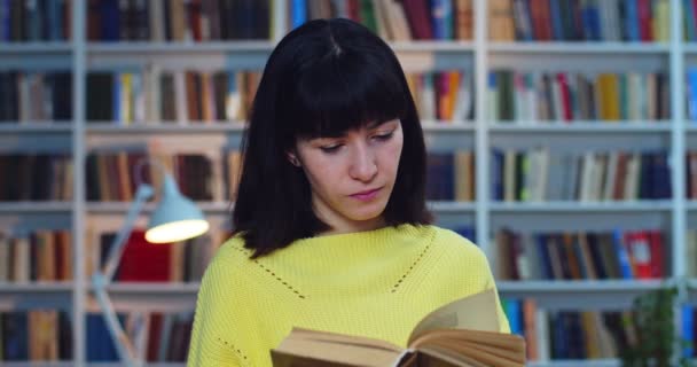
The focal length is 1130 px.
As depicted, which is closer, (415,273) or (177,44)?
(415,273)

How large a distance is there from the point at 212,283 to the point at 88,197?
11.7 feet

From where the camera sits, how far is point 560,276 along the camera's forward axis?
4.90 metres

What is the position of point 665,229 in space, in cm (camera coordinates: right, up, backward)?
(140, -20, -498)

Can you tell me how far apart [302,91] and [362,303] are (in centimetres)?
27

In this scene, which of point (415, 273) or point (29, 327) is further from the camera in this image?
point (29, 327)

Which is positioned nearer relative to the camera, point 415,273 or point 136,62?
point 415,273

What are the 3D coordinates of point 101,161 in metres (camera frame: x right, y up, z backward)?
(-1.05, 0.10, -4.81)

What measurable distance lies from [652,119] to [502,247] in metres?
0.85

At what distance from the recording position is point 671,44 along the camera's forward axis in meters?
4.85

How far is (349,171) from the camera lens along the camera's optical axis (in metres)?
1.33

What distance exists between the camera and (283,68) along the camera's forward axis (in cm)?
137

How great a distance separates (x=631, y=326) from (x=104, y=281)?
2.31m

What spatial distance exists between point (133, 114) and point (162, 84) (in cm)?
18

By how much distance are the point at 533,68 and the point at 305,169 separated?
378 centimetres

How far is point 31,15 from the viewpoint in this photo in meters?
4.84

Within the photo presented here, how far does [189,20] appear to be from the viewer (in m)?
4.85

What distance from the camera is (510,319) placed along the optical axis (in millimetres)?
4832

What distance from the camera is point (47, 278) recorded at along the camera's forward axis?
4.86 metres

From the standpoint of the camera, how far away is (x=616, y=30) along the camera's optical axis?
16.1ft

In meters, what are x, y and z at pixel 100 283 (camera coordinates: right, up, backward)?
(-0.81, -0.33, -3.68)
